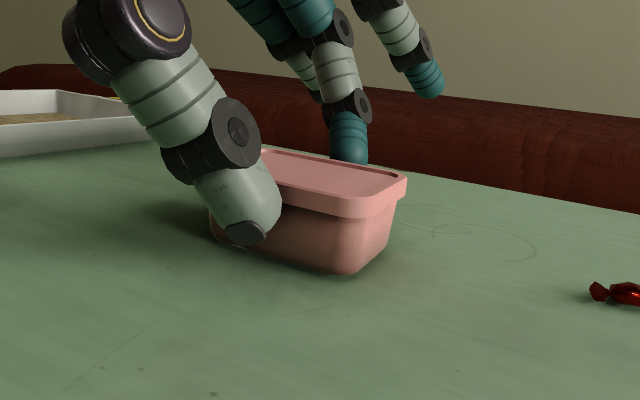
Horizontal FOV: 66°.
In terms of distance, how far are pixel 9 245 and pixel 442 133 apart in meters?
0.69

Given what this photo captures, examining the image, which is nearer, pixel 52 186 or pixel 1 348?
pixel 1 348

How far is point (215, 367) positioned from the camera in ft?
0.57

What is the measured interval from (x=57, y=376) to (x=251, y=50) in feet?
6.22

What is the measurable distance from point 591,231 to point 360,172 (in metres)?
0.20

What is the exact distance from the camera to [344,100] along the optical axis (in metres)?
0.33

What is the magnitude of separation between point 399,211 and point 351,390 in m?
0.22

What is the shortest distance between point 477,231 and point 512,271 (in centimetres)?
6.5

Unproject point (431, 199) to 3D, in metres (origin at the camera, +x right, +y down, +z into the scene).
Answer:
(0.092, 0.000, 0.411)

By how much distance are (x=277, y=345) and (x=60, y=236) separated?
15.4 centimetres

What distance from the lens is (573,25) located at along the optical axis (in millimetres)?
1423

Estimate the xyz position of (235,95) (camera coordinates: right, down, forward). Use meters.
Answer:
(-0.174, -0.216, 1.024)

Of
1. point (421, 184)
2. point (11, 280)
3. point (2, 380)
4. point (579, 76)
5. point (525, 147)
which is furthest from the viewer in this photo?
point (579, 76)

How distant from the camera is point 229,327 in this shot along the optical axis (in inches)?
7.82

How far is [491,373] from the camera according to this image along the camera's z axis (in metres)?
0.18

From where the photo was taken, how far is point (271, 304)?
8.64 inches

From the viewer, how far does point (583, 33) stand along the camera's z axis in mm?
1416

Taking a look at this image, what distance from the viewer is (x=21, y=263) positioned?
0.24m

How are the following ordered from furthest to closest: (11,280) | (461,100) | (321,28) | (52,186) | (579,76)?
(579,76) > (461,100) > (52,186) > (321,28) > (11,280)

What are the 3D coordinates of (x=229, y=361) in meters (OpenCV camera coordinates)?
(-0.032, 0.058, 0.177)

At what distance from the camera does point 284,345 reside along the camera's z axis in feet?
0.62

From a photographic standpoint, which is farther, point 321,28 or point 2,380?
point 321,28

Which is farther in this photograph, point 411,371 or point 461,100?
point 461,100
